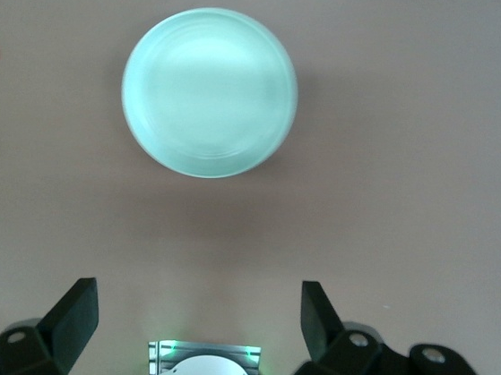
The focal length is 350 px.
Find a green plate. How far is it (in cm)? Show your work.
Location: (210, 91)
Edge pixels: (121, 93), (297, 93)
Apparent span = 297 - 121 = 176 px
Real span ≈ 20.2 cm
Depth = focal length × real span / apparent span = 350 × 20.2 / 176 = 40.2 cm
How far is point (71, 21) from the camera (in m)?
0.395
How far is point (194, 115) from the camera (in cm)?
43.0
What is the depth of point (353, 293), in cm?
53.1
